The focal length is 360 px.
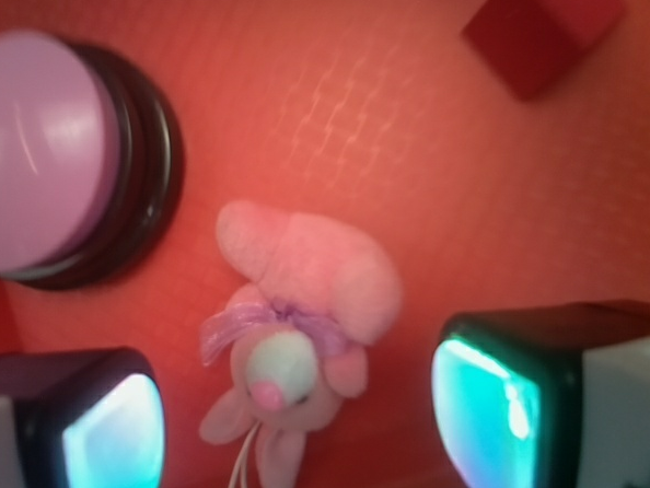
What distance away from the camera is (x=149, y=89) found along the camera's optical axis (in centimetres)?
11.3

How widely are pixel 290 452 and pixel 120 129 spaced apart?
0.11 metres

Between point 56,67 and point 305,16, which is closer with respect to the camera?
point 56,67

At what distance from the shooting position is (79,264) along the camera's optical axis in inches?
4.04

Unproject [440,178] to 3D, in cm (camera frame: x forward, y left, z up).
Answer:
(11.9, -3.8, 2.1)

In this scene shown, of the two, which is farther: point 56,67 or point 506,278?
point 506,278

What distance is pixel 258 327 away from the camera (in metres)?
0.10

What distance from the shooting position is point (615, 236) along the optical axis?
0.385 feet

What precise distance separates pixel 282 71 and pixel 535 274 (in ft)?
0.35

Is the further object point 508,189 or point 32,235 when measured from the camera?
point 508,189

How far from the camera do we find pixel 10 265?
3.60 inches

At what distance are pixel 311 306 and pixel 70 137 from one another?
0.259ft

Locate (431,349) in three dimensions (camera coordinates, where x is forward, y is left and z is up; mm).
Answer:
(118, -34, -34)

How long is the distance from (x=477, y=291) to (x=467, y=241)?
16 millimetres

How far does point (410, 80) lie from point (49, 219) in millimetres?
118

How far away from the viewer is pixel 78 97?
9.1cm

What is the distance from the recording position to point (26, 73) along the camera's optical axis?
9.0 centimetres

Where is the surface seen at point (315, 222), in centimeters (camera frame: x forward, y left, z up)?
(9.6, 0.2, 0.6)

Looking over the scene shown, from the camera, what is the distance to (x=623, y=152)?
0.388 feet

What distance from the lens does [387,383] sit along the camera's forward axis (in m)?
0.12

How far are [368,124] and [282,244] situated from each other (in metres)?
0.05
